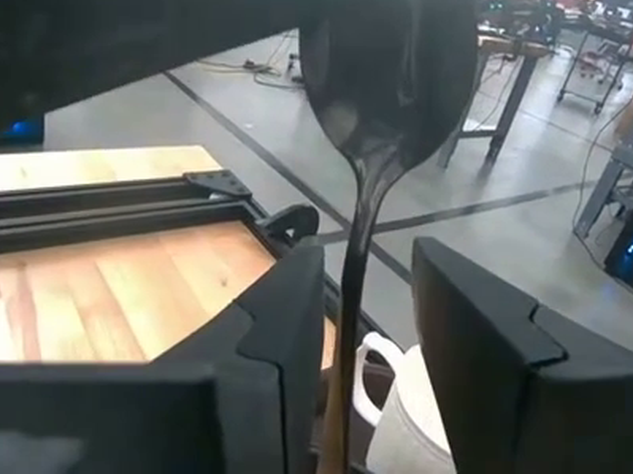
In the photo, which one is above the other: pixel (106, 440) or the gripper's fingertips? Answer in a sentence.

The gripper's fingertips appear above pixel (106, 440) in the photo.

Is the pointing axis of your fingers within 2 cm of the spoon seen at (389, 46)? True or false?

false

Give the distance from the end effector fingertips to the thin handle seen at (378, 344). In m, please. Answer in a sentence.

The Euclidean distance from the gripper fingertips to the thin handle seen at (378, 344) is 0.232 m.

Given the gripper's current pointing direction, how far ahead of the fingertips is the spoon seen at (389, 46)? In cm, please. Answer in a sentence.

To be level with the spoon seen at (389, 46), the gripper must still advance 2.4 cm.

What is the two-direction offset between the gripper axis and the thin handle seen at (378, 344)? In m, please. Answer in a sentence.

To center the thin handle seen at (378, 344) on the tool axis, the gripper moves 0.024 m right and 0.152 m down.

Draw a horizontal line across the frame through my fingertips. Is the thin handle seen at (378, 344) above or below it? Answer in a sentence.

In the frame, the thin handle seen at (378, 344) is below the fingertips.

